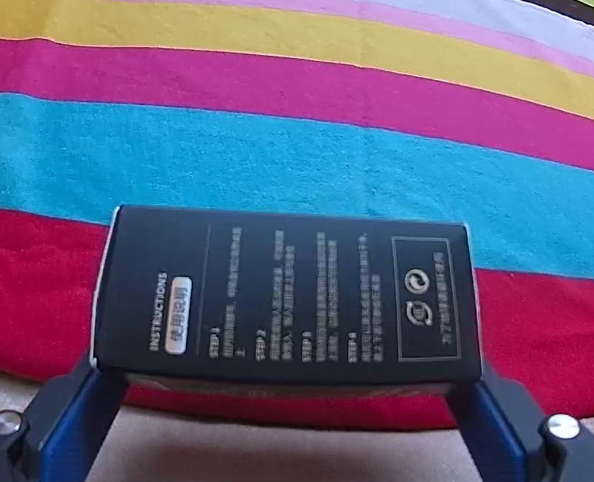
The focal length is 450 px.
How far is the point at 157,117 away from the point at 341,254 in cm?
13.0

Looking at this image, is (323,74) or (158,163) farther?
(323,74)

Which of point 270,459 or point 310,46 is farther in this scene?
point 310,46

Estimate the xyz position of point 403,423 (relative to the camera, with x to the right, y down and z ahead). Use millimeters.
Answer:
(35, 61, 139)

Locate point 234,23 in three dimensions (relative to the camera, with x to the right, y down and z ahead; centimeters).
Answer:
(-3.4, -11.8, 22.5)

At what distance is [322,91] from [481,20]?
144mm

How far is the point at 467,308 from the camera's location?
0.093 m

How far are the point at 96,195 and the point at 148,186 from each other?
2.2 cm

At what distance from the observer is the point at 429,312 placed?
9.2 cm

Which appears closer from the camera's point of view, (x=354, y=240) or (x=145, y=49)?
(x=354, y=240)

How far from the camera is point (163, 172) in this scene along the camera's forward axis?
0.175 m

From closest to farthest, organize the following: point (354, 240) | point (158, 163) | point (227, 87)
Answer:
point (354, 240), point (158, 163), point (227, 87)

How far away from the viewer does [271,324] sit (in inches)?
3.50

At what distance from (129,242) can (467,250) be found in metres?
0.075

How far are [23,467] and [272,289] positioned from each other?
0.202 feet

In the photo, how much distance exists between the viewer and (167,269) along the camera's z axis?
3.62 inches

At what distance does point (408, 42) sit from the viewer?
232 mm

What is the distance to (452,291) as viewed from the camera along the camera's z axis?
0.311 feet

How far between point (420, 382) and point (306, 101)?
0.489 feet

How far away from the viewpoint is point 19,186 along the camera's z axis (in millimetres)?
164

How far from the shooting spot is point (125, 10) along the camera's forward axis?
0.736 feet

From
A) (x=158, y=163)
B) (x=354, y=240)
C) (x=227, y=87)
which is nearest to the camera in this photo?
(x=354, y=240)

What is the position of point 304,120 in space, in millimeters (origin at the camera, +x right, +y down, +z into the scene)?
(4, -53, 195)
